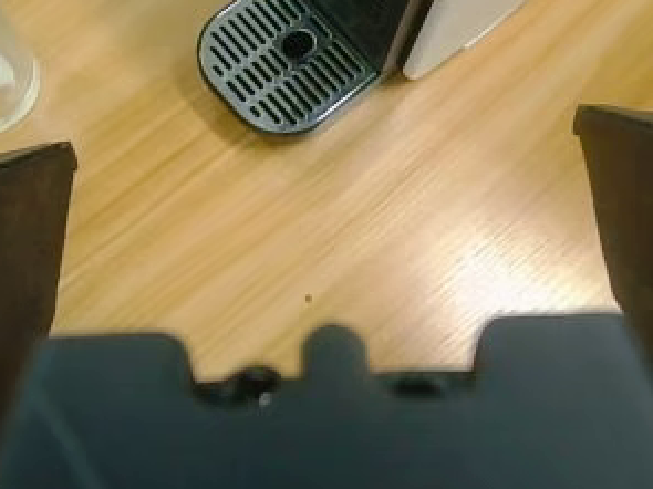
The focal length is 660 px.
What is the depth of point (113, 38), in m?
0.38
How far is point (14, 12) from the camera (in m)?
0.38
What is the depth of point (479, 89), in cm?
38.9
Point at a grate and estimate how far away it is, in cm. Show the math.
Pixel: (277, 60)
Edges: (223, 8), (328, 113)
Size in pixels = sqrt((328 - 223)^2 + (113 - 8)^2) = 148 px
True size: about 8.2 cm
Distance from the camera = focal length * true size / size in pixels = 660 * 8.2 / 148 = 36.6 cm
